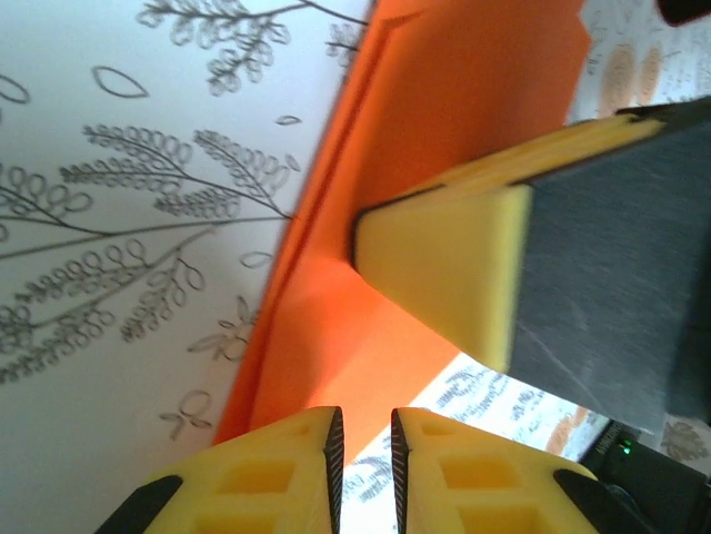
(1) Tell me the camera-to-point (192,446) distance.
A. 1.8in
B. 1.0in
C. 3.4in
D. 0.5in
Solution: C. 3.4in
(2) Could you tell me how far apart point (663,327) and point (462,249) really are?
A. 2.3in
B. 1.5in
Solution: B. 1.5in
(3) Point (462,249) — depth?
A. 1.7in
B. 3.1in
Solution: B. 3.1in
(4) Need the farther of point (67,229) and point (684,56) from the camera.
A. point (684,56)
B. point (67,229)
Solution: A. point (684,56)
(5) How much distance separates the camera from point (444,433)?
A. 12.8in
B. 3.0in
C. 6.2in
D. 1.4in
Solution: B. 3.0in
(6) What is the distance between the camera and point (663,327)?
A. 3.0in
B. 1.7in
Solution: A. 3.0in
